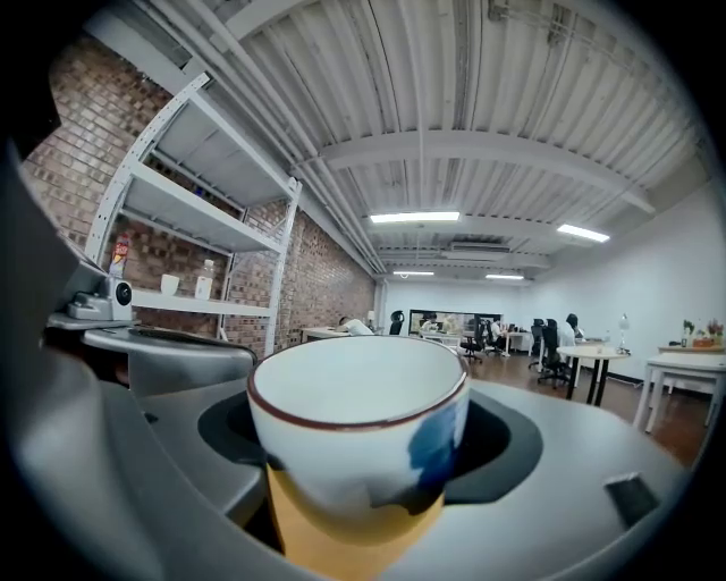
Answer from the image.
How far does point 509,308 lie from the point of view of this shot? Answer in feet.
roughly 12.2 feet
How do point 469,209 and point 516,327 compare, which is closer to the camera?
point 469,209
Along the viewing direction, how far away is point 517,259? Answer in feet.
roughly 10.6 feet
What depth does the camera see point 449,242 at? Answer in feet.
roughly 11.4 feet
